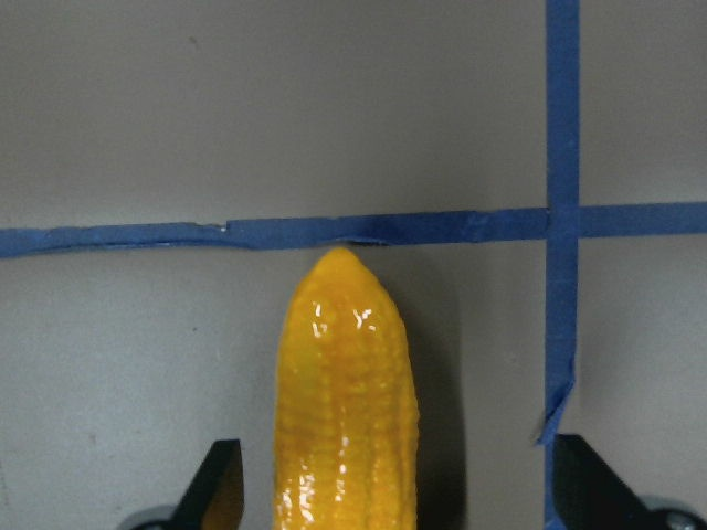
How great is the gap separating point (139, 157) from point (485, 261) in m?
0.12

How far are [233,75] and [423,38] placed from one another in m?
0.06

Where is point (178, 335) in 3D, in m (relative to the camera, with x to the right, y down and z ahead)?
(-0.060, 0.024, 0.170)

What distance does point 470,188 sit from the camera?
0.530ft

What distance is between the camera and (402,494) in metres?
0.14

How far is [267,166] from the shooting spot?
0.530 feet

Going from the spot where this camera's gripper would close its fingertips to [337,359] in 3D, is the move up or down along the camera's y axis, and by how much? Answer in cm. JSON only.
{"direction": "up", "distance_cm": 3.4}

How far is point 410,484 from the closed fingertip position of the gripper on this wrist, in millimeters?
19

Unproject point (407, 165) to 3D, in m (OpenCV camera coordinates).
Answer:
(0.015, -0.030, 0.161)

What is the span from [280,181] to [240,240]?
0.02 metres

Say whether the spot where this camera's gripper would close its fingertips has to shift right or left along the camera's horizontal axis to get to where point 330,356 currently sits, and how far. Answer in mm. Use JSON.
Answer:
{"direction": "left", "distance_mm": 19}

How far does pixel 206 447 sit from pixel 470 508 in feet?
0.30

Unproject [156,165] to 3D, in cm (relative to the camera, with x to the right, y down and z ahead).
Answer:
(-6.5, -3.1, 16.2)

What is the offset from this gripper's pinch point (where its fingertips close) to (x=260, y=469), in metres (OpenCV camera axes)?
(-0.045, 0.012, 0.016)

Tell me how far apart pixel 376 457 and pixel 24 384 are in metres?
0.12

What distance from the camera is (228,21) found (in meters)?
0.16

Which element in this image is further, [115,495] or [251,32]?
[115,495]

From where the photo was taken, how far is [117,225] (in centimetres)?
16.5

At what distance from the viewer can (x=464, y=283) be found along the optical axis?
165mm

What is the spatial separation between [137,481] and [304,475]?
0.08 meters

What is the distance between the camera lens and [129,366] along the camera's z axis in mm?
171

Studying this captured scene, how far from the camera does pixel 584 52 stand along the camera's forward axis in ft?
0.51

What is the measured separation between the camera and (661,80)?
15.6 cm
